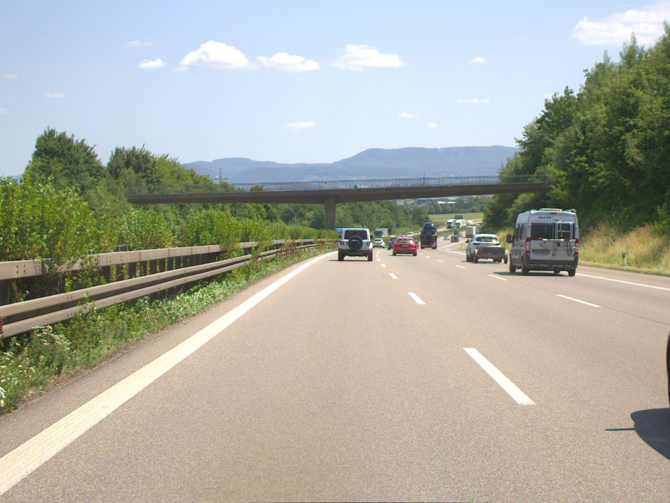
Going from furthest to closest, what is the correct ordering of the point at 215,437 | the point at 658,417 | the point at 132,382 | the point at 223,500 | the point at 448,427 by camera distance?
1. the point at 132,382
2. the point at 658,417
3. the point at 448,427
4. the point at 215,437
5. the point at 223,500

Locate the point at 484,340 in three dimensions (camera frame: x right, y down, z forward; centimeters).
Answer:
(207, 123, 1991)

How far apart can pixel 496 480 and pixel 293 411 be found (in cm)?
350

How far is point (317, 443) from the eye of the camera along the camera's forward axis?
10.2m

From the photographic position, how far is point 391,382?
14.3m

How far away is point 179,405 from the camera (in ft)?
40.0

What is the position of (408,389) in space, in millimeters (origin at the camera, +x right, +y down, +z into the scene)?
(704, 1303, 13666)

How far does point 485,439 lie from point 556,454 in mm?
765

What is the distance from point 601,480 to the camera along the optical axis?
28.8 feet

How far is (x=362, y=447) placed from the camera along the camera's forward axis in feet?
33.0

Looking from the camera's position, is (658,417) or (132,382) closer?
(658,417)

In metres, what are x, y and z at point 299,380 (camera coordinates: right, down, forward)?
(-0.35, 1.29, 14.43)

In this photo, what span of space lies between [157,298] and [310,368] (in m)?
8.11

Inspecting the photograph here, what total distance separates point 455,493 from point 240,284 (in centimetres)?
2604

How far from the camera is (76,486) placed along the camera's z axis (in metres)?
8.45

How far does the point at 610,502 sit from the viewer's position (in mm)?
8040

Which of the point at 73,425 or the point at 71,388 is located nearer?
the point at 73,425

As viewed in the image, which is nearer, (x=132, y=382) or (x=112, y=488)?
(x=112, y=488)

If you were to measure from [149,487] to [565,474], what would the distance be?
257cm

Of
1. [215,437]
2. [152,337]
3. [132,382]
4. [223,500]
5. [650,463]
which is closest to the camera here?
[223,500]

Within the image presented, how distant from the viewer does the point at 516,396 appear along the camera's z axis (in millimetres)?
13200

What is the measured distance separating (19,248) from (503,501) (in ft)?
29.6

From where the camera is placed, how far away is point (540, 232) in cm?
5286
